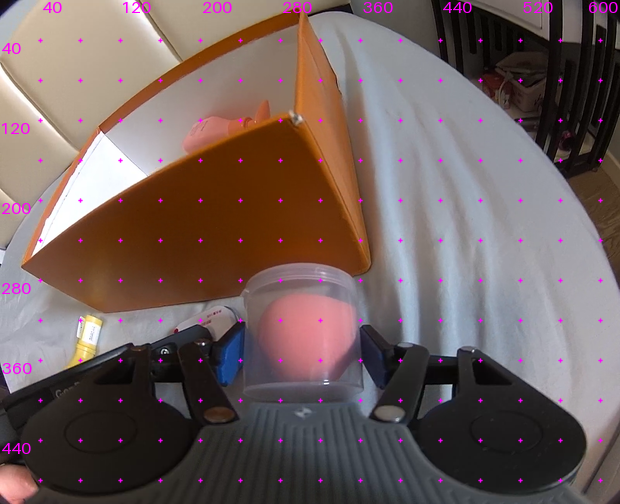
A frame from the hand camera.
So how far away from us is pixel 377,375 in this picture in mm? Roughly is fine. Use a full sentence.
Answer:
The picture puts pixel 377,375 at a depth of 101 millimetres.
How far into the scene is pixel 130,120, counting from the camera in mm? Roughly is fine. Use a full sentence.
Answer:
From the lens, pixel 130,120 is about 286 millimetres away.
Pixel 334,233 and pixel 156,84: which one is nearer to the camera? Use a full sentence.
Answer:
Measured from the camera, the closer of pixel 334,233 and pixel 156,84 is pixel 334,233.
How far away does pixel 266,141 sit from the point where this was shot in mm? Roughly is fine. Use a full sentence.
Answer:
The picture puts pixel 266,141 at a depth of 92 millimetres.
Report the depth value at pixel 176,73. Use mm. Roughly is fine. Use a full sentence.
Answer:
The distance from the camera to pixel 176,73 comes out to 243 millimetres.
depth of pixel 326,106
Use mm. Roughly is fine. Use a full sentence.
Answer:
Judging by eye, pixel 326,106 is 149 millimetres from the camera.
